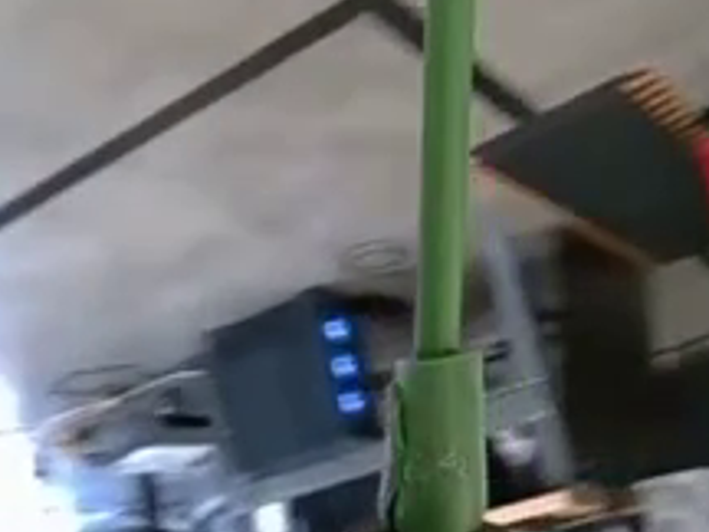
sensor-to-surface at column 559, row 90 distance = 8.2 ft
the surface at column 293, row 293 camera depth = 11.1 ft
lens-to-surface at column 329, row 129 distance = 8.0 ft
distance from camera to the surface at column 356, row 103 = 7.8 ft
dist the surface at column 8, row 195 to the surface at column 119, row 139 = 1.1 ft
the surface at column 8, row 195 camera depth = 8.0 ft
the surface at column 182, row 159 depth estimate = 8.0 ft
